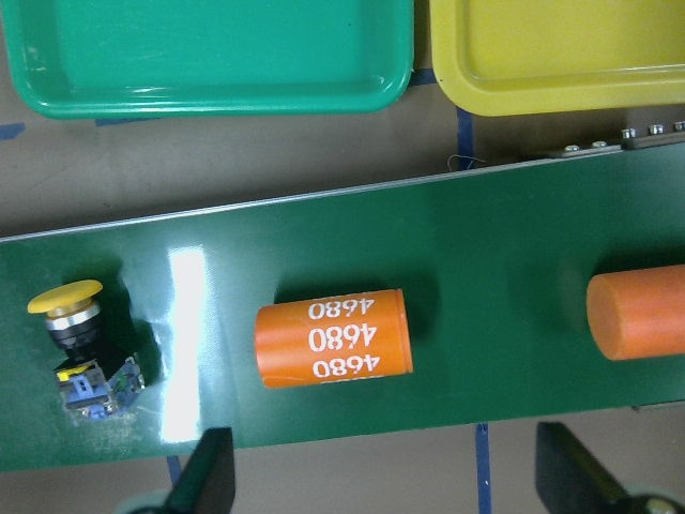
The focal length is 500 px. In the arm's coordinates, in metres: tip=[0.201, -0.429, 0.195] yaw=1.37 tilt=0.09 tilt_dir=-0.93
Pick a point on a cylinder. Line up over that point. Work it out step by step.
Cylinder: pixel (350, 336)
Going straight down, the gripper lands at: (379, 344)
Gap right in the picture ≈ -0.015 m
Gap up in the picture ≈ 0.004 m
Picture right, in the arm's axes = (cos(yaw), sin(yaw)) = (cos(1.37), sin(1.37)) = (0.199, 0.980)
Picture up, in the arm's axes = (-sin(yaw), cos(yaw)) = (-0.980, 0.199)
Move = gap right × picture right + gap up × picture up = -0.015 × (0.199, 0.980) + 0.004 × (-0.980, 0.199) = (-0.007, -0.014) m
Goal = tip + move = (0.201, -0.429) + (-0.007, -0.014) = (0.194, -0.443) m
Distance to move = √((-0.007)² + (-0.014)²) = 0.016 m
Lined up to begin with (within 0.02 m)? 0.016 < 0.02, so yes
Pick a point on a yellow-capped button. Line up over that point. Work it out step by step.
Yellow-capped button: pixel (62, 300)
Going straight down, the gripper lands at: (379, 344)
Gap right in the picture ≈ -0.171 m
Gap up in the picture ≈ 0.021 m
Picture right, in the arm's axes = (cos(yaw), sin(yaw)) = (cos(1.37), sin(1.37)) = (0.199, 0.980)
Picture up, in the arm's axes = (-sin(yaw), cos(yaw)) = (-0.980, 0.199)
Move = gap right × picture right + gap up × picture up = -0.171 × (0.199, 0.980) + 0.021 × (-0.980, 0.199) = (-0.055, -0.163) m
Goal = tip + move = (0.201, -0.429) + (-0.055, -0.163) = (0.146, -0.592) m
Distance to move = √((-0.055)² + (-0.163)²) = 0.172 m
Lined up to begin with (within 0.02 m)? 0.172 ≥ 0.02, so no
